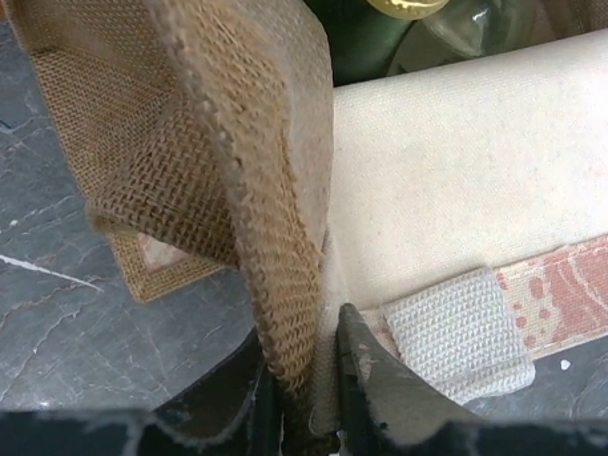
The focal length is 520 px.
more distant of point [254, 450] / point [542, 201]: Point [542, 201]
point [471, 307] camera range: 6.0 inches
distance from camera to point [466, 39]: 6.9 inches
